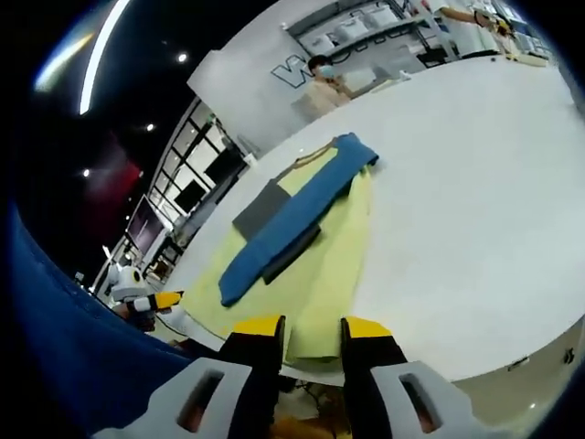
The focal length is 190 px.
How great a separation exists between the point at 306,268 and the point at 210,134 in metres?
4.20

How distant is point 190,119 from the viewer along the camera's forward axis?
10.110ft

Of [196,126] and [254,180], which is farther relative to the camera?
[196,126]

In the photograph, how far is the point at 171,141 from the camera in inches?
131.77

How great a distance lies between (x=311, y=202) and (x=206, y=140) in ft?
13.83

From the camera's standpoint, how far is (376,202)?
0.20 m

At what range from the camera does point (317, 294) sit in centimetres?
14.3

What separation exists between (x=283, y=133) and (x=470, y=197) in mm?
2881

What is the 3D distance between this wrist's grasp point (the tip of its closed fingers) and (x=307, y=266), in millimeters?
73

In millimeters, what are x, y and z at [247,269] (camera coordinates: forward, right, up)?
(259, -79, -54)

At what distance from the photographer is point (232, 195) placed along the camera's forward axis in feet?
2.96

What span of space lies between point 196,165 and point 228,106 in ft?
6.74

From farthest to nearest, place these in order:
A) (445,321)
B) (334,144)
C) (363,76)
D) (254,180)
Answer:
(363,76) > (254,180) > (334,144) > (445,321)

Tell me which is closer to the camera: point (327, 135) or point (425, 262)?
point (425, 262)

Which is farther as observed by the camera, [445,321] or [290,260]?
[290,260]

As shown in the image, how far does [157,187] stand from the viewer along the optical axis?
4.30 m

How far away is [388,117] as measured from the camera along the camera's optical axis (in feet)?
1.22

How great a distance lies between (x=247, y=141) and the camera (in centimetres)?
267.0

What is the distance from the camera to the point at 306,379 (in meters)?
0.11

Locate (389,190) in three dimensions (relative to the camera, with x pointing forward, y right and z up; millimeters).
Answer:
(198, 95, 44)

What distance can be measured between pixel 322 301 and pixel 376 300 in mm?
39

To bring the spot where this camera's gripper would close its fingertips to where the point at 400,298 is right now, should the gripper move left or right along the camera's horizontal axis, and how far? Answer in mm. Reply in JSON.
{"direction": "right", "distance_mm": 54}

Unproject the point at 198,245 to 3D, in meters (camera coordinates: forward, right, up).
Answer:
(0.646, -0.389, -0.056)

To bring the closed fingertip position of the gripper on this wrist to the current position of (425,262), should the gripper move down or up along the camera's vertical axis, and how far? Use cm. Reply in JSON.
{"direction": "up", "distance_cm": 3.3}

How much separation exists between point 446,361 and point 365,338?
0.05 metres

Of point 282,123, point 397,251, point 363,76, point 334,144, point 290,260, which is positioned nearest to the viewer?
point 397,251

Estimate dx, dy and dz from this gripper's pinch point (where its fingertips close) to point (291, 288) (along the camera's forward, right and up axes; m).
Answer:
(0.062, -0.024, -0.003)
